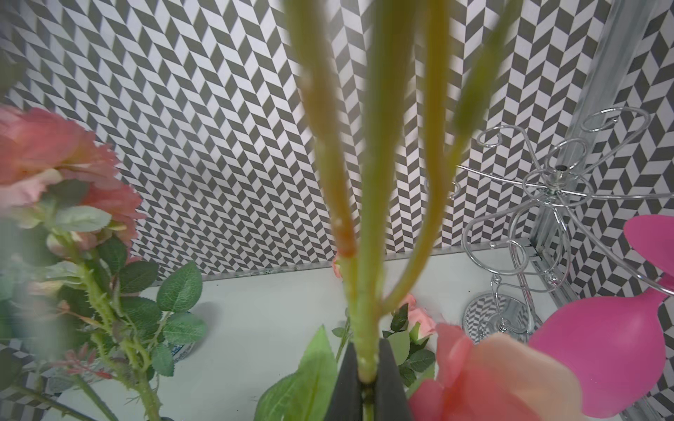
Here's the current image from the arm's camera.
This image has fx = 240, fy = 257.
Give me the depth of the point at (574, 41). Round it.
35cm
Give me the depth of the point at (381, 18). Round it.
6cm
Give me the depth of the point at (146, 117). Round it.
44cm
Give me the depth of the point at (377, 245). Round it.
9cm
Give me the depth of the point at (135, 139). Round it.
47cm
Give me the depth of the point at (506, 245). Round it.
59cm
